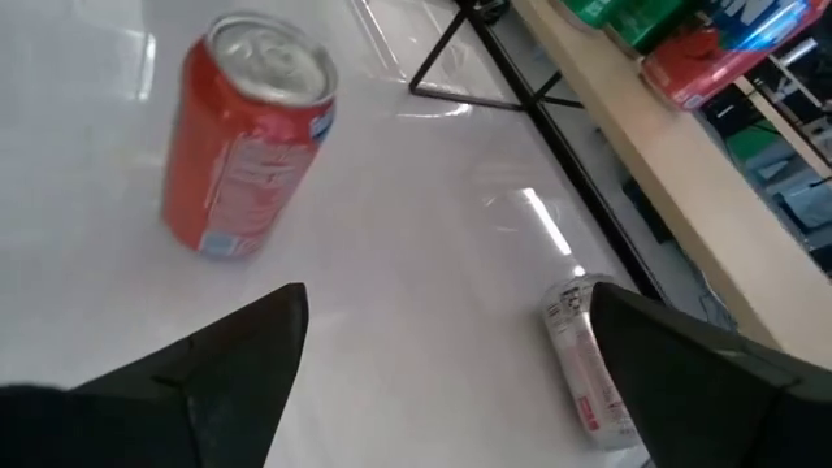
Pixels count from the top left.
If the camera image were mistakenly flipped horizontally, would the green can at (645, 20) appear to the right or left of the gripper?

Left

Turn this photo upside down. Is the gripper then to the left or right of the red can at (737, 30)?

Right

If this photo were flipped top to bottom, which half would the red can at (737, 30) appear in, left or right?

Right

